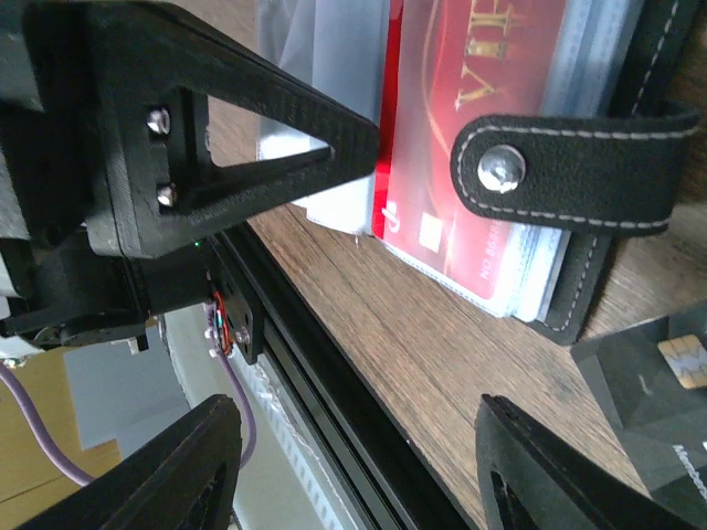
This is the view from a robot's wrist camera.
Tell me the distance between the camera and pixel (326, 466). In m, please. Answer: 0.29 m
What distance is pixel (42, 308) from the camera at? In m, please. Answer: 0.29 m
what is distance of pixel (319, 342) to the camera
In m, please. Answer: 0.27 m
